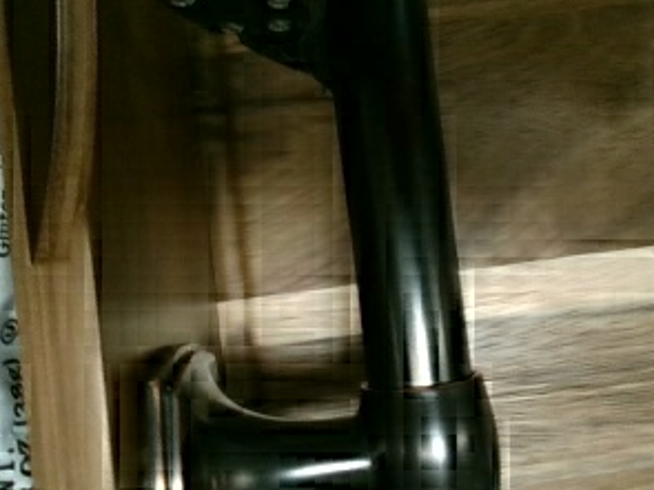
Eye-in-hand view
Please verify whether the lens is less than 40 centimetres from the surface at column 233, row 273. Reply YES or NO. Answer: YES
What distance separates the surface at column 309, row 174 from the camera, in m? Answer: It's 0.200 metres away.
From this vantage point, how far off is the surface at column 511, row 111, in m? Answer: Estimated at 0.199 metres.
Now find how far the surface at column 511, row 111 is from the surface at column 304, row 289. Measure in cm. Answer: Close to 8.0 centimetres.
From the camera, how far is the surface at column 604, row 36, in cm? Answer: 19.9 centimetres.
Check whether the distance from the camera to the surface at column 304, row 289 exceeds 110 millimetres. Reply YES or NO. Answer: YES
